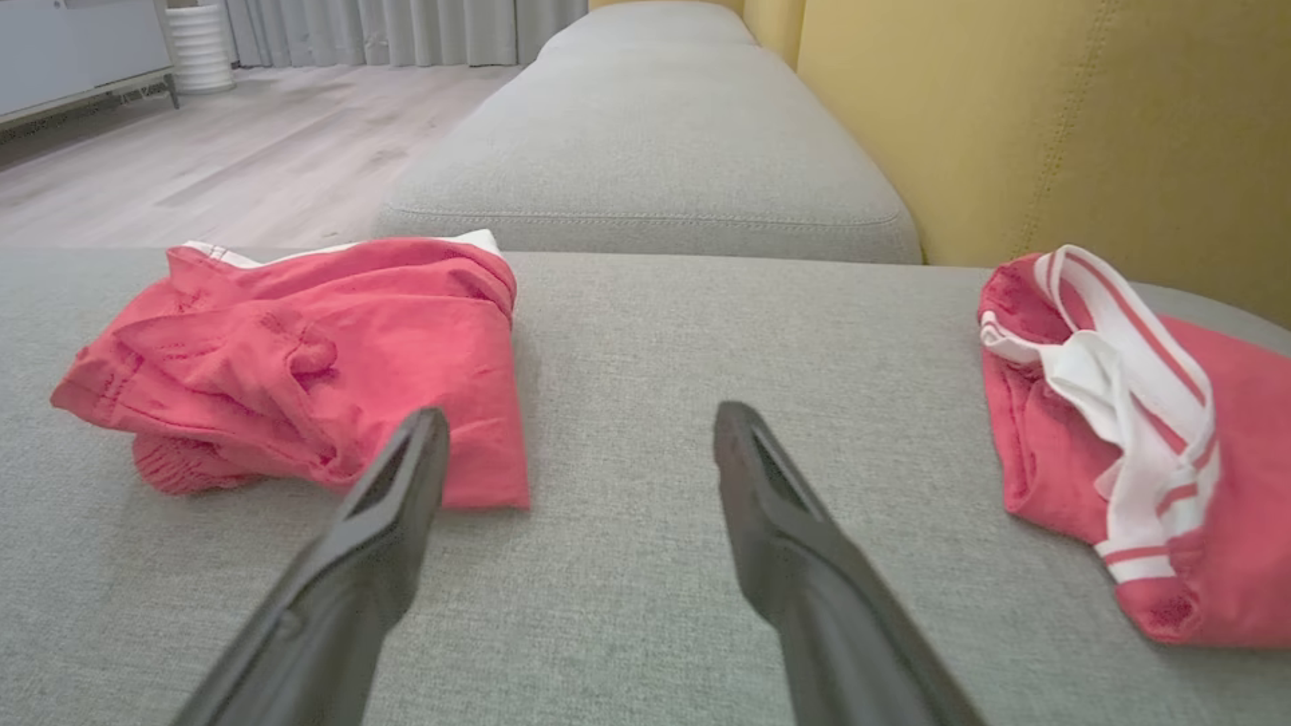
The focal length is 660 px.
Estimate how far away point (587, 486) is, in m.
0.24
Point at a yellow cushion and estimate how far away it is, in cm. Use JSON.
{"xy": [769, 14], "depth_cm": 170.4}
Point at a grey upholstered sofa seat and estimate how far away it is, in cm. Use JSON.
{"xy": [656, 143], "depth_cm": 72.0}
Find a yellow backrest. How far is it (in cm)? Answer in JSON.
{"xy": [1114, 54], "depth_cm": 45.2}
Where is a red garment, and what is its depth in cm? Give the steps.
Location: (264, 365)
Edges: (67, 373), (513, 373)
Size in pixels = 513 - 67 = 446 px
Actual size ≈ 14.8 cm
Depth = focal length × actual size / size in pixels = 660 × 14.8 / 446 = 21.9 cm
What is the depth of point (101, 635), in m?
0.20
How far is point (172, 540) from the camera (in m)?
0.23
